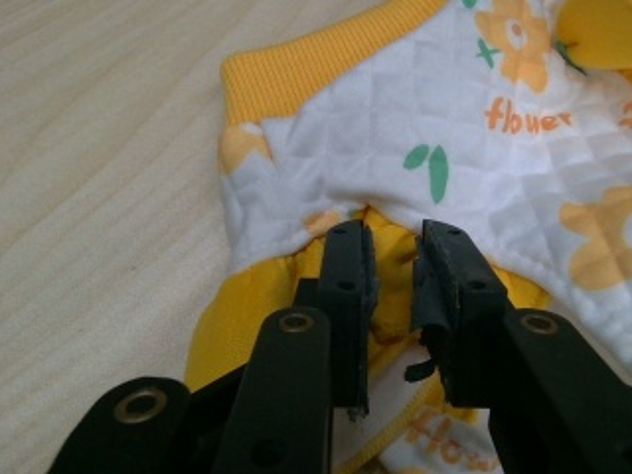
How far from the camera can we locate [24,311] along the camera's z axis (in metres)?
0.120

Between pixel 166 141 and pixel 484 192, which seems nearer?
pixel 484 192

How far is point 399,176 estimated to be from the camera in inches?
3.90

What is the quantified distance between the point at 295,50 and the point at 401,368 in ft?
0.297

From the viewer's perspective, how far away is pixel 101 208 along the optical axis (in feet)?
0.422

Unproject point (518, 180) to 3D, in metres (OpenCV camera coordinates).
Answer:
(0.053, -0.015, 0.108)

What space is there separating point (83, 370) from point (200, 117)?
3.07 inches

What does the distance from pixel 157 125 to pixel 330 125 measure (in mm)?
58

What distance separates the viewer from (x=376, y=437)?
8.2 cm

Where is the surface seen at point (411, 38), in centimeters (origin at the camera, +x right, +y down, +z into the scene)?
(2.6, -5.3, 11.3)

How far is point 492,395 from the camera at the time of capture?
70 millimetres

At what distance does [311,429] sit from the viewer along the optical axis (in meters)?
0.050

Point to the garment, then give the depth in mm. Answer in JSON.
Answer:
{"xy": [579, 166], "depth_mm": 105}

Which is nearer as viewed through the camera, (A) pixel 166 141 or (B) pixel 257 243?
(B) pixel 257 243

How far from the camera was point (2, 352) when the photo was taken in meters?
0.117

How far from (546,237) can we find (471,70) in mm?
49

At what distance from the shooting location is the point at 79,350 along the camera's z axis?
116 mm

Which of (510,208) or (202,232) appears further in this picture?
(202,232)
